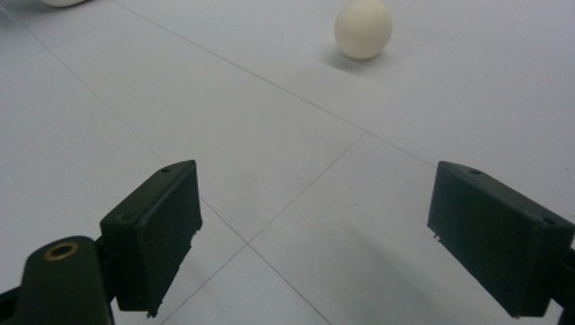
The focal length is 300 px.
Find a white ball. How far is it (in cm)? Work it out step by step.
Pixel: (364, 23)
Opposite edges: (334, 29), (391, 29)
Apparent span = 391 - 334 = 57 px
Real span ≈ 3.8 cm
Distance = focal length × real span / apparent span = 300 × 3.8 / 57 = 20.0 cm
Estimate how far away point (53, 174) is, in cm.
17.4
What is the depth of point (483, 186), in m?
0.075
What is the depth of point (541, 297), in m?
0.063
